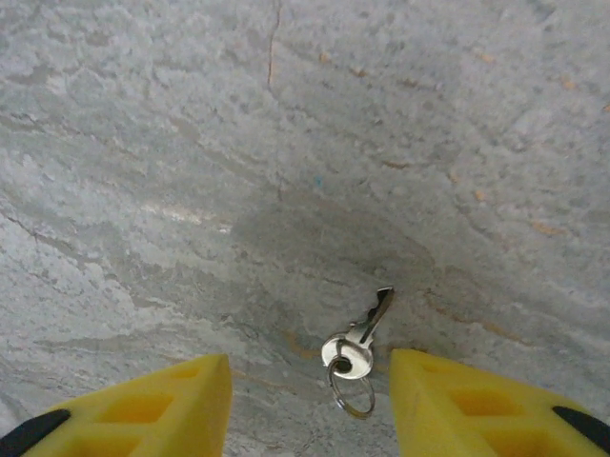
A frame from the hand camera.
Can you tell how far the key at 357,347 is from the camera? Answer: approx. 97 mm
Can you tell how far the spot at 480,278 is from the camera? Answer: approx. 87 mm
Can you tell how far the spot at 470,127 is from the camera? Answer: approx. 76 mm
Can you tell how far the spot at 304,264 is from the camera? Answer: approx. 94 mm
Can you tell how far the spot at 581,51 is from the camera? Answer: approx. 68 mm
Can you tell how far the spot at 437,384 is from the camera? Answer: approx. 72 mm
